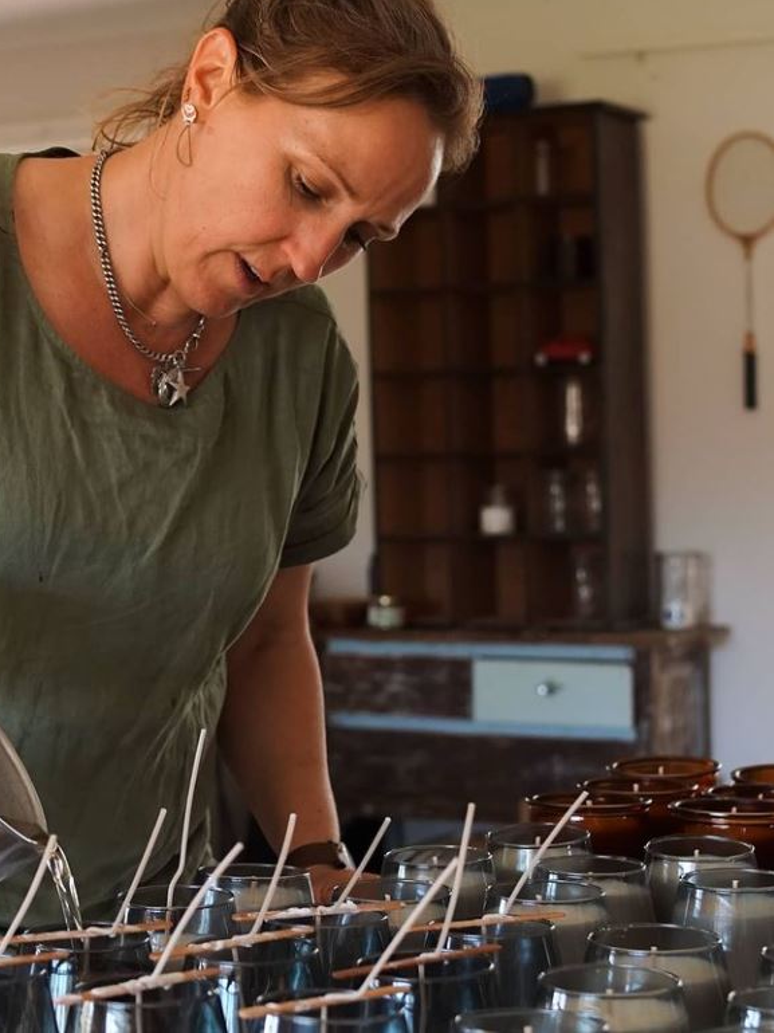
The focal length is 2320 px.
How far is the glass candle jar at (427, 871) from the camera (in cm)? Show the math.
Endpoints: (381, 871), (490, 885)
True size ≈ 7.7 cm
Apparent size = sqrt((490 - 381)^2 + (885 - 871)^2) = 110 px
Depth = focal length * true size / apparent size = 2320 * 7.7 / 110 = 162.4 cm
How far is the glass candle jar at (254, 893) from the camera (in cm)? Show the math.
Endpoints: (218, 889), (312, 889)
True size ≈ 6.4 cm
Apparent size = 312 - 218 = 94 px
Depth = focal length * true size / apparent size = 2320 * 6.4 / 94 = 158.0 cm
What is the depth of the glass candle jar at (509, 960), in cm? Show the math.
Endpoints: (450, 942), (555, 942)
True size ≈ 6.4 cm
Apparent size = 555 - 450 = 105 px
Depth = focal length * true size / apparent size = 2320 * 6.4 / 105 = 141.4 cm
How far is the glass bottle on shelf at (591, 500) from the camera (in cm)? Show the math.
Endpoints: (591, 467), (593, 533)
True size ≈ 14.1 cm
Apparent size = sqrt((593 - 591)^2 + (533 - 467)^2) = 66 px
Depth = focal length * true size / apparent size = 2320 * 14.1 / 66 = 495.6 cm
